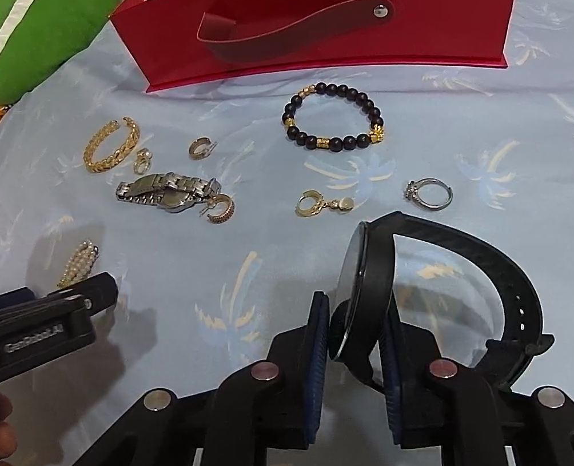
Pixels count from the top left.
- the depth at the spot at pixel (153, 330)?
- About 17.7 cm
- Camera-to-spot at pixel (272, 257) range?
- About 18.0 cm
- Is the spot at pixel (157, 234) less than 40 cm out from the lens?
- Yes
